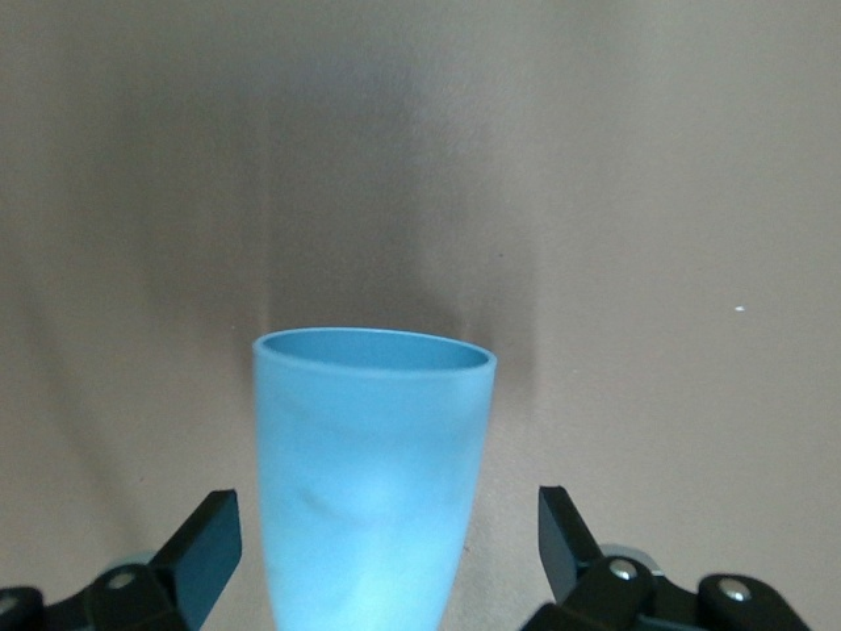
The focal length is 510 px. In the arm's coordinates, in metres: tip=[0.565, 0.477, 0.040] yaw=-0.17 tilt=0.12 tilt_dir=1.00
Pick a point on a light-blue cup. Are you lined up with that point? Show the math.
Light-blue cup: at (372, 414)
Spot straight below the gripper: (390, 502)
Error right in the picture: about -0.004 m
Error up in the picture: about 0.032 m
Picture right, in the arm's axes = (cos(yaw), sin(yaw)) = (cos(-0.17), sin(-0.17)) = (0.986, -0.169)
Picture up, in the arm's axes = (-sin(yaw), cos(yaw)) = (0.169, 0.986)
Move = error right * picture right + error up * picture up = -0.004 * (0.986, -0.169) + 0.032 * (0.169, 0.986) = (0.001, 0.032) m
Target = tip + move = (0.565, 0.477) + (0.001, 0.032) = (0.566, 0.509) m
Distance to move = sqrt(0.001^2 + 0.032^2) = 0.032 m
Lined up (within 0.02 m)? 0.032 >= 0.02, so no
